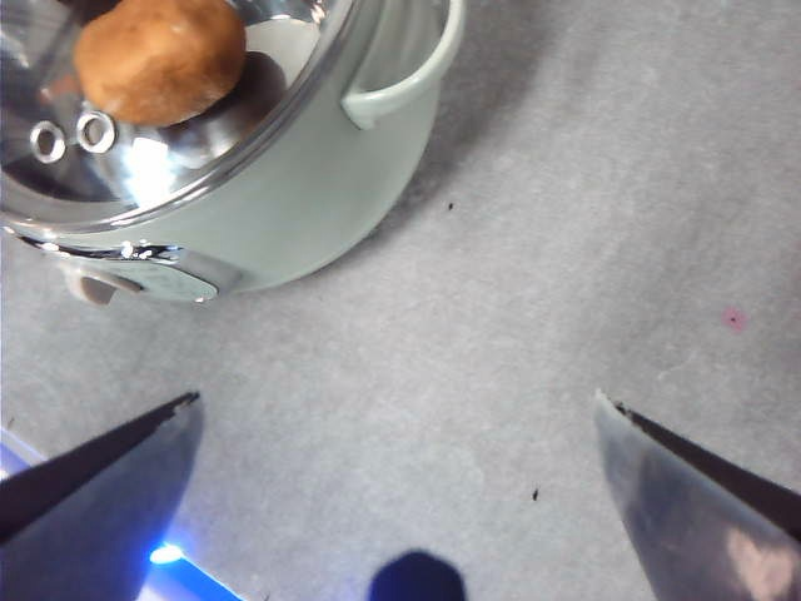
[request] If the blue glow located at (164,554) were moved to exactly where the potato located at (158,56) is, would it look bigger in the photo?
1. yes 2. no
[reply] 2. no
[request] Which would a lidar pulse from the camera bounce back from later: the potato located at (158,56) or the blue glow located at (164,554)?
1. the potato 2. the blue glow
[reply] 1. the potato
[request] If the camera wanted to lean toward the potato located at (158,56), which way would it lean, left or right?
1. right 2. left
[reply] 2. left
